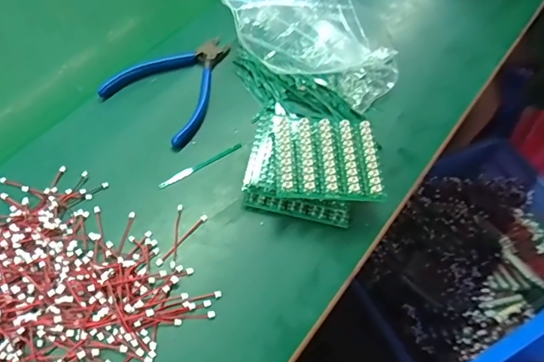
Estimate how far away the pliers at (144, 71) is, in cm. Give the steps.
Edge pixels: (97, 94), (229, 46)
True size parallel to the image plane ≈ 14.0 cm
Apparent size = √((229 - 97)² + (94 - 46)²) = 140 px
Focal length ≈ 450 px
Depth = focal length · true size / apparent size = 450 · 14.0 / 140 = 45.0 cm
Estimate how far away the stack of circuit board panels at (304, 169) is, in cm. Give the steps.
Edge pixels: (241, 190), (384, 190)
True size parallel to the image plane ≈ 12.4 cm
Apparent size = 384 - 241 = 143 px
Depth = focal length · true size / apparent size = 450 · 12.4 / 143 = 39.0 cm
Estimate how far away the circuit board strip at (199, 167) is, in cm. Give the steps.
Edge pixels: (158, 187), (241, 144)
True size parallel to the image plane ≈ 8.4 cm
Apparent size = √((241 - 158)² + (187 - 144)²) = 93 px
Depth = focal length · true size / apparent size = 450 · 8.4 / 93 = 40.6 cm
